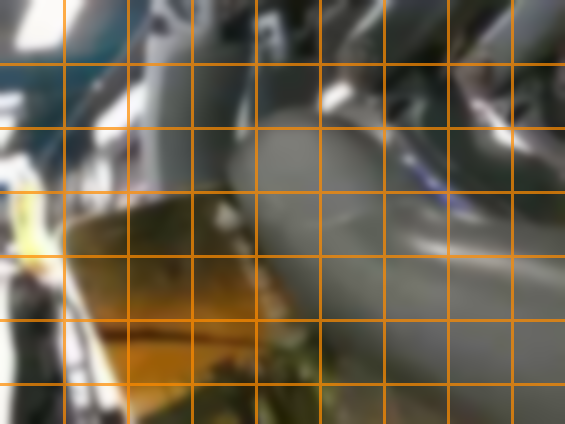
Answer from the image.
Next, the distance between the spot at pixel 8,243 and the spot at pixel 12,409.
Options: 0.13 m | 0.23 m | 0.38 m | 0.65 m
0.38 m
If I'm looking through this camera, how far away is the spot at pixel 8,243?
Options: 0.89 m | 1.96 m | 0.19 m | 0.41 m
1.96 m
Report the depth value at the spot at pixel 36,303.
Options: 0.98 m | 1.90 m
1.90 m
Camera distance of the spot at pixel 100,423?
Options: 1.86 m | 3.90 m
1.86 m
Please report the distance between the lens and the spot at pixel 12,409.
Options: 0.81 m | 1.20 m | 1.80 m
1.80 m
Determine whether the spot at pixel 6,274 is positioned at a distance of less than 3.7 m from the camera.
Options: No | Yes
Yes
